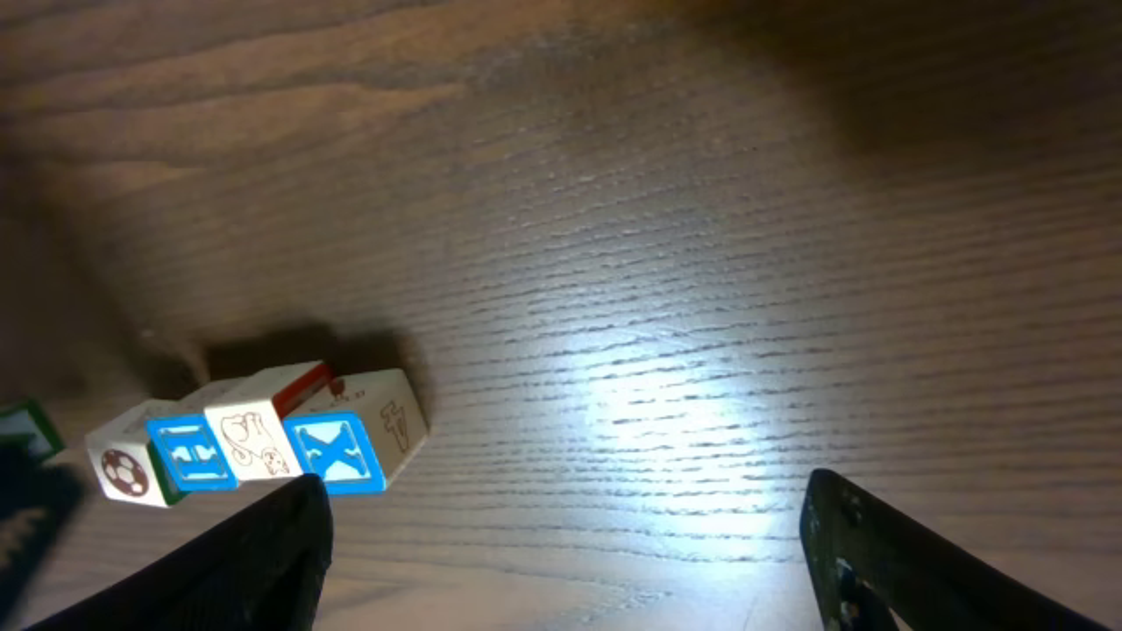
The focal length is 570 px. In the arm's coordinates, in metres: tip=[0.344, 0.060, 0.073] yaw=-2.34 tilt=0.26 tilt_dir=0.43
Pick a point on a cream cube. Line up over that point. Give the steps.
Cream cube: at (130, 470)
Going straight down, the gripper lands at: (624, 339)
Error right in the picture ~ -0.175 m
Error up in the picture ~ -0.059 m
Picture right, in the arm's axes = (cos(yaw), sin(yaw)) = (cos(-2.34), sin(-2.34)) = (-0.696, -0.718)
Picture up, in the arm's axes = (-sin(yaw), cos(yaw)) = (0.718, -0.696)
Move = error right * picture right + error up * picture up = -0.175 * (-0.696, -0.718) + (-0.059) * (0.718, -0.696) = (0.079, 0.167) m
Goal = tip + move = (0.344, 0.060) + (0.079, 0.167) = (0.423, 0.227) m
Distance to move = sqrt(0.079**2 + 0.167**2) = 0.185 m
Already lined up (within 0.02 m)? 0.185 >= 0.02, so no
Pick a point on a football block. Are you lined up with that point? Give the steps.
Football block: at (356, 430)
Going straight down, the gripper lands at: (624, 339)
Error right in the picture ~ -0.077 m
Error up in the picture ~ -0.027 m
Picture right, in the arm's axes = (cos(yaw), sin(yaw)) = (cos(-2.34), sin(-2.34)) = (-0.696, -0.718)
Picture up, in the arm's axes = (-sin(yaw), cos(yaw)) = (0.718, -0.696)
Move = error right * picture right + error up * picture up = -0.077 * (-0.696, -0.718) + (-0.027) * (0.718, -0.696) = (0.034, 0.074) m
Goal = tip + move = (0.344, 0.060) + (0.034, 0.074) = (0.378, 0.134) m
Distance to move = sqrt(0.034**2 + 0.074**2) = 0.081 m
Lined up (within 0.02 m)? 0.081 >= 0.02, so no
